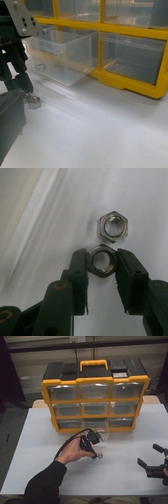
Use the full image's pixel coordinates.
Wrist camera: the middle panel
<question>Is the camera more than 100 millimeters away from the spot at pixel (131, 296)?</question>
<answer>no</answer>
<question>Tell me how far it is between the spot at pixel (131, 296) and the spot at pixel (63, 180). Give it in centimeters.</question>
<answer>It's about 9.6 centimeters.</answer>
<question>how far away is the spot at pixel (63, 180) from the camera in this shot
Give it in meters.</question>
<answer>I'd estimate 0.116 meters.</answer>
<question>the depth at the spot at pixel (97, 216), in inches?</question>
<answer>That's 4.7 inches.</answer>
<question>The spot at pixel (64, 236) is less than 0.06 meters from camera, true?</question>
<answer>no</answer>
